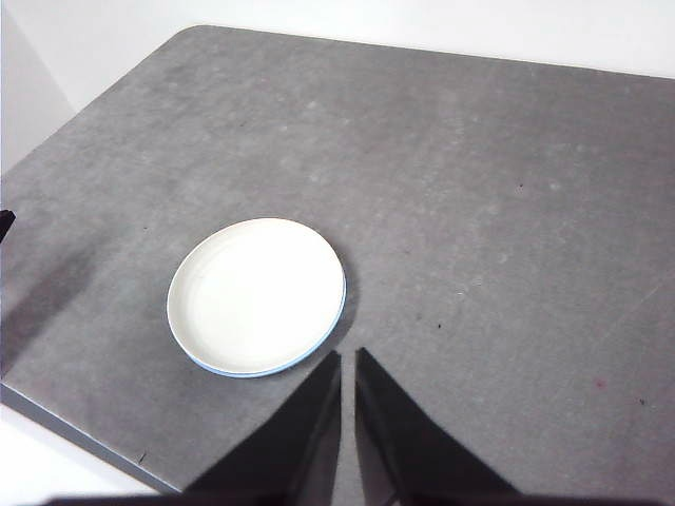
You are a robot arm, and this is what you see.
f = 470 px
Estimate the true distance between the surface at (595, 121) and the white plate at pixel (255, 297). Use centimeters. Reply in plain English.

The distance separating the surface at (595, 121) and the white plate at pixel (255, 297) is roughly 52.6 cm.

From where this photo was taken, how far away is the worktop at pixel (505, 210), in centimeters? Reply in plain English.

The worktop at pixel (505, 210) appears at a camera distance of 59.7 cm.

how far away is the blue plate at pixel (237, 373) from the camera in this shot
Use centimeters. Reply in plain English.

The depth of the blue plate at pixel (237, 373) is 48.9 cm.

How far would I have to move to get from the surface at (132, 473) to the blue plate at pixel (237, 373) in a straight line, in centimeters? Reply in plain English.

The surface at (132, 473) and the blue plate at pixel (237, 373) are 13.5 cm apart.

